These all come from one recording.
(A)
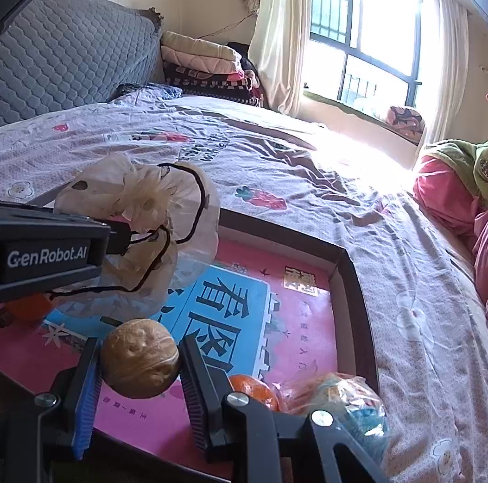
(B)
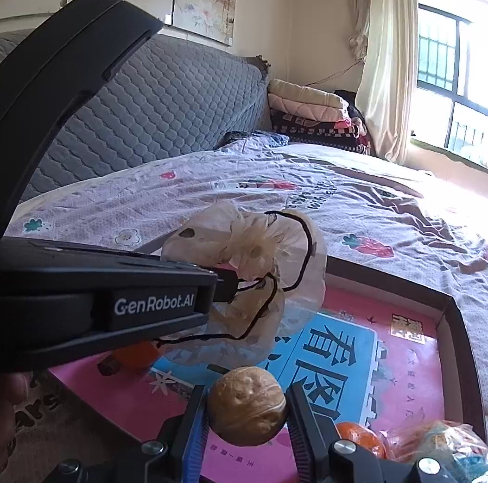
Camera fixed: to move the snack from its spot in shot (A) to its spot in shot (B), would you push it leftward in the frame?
no
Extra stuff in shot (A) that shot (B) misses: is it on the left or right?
right
